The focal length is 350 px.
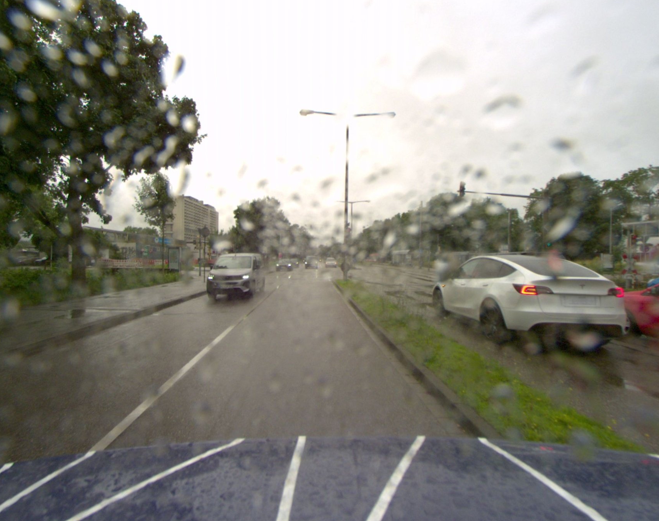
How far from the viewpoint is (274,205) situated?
5768cm

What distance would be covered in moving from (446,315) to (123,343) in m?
7.35

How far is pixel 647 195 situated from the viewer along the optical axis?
230 ft

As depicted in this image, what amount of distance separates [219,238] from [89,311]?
2027 inches

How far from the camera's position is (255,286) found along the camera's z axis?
1385 cm

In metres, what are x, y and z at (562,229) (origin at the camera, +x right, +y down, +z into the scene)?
(44.70, -5.87, 72.78)

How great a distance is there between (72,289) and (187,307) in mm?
5053

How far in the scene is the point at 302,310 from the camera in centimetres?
1148

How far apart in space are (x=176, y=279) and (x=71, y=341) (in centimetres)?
1539

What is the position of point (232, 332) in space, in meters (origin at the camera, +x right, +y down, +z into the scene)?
(-2.28, 1.63, 7.85)

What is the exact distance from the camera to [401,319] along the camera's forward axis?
7180mm

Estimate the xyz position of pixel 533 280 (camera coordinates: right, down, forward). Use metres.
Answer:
(3.22, 0.33, 5.97)

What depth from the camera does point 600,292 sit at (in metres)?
5.39

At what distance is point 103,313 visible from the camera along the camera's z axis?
9625mm

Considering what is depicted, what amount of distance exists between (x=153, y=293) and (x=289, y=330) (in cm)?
992

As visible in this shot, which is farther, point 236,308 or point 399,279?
point 399,279

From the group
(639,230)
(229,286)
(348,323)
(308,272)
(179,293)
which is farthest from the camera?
(639,230)

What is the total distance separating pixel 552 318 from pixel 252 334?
17.9 ft

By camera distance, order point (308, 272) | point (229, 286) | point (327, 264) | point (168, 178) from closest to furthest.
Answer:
point (229, 286), point (168, 178), point (308, 272), point (327, 264)

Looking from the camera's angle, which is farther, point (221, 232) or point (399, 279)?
point (221, 232)

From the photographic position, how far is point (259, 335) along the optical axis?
7.56m

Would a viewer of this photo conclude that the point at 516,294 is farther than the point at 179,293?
No

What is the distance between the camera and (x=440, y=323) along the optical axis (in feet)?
30.6
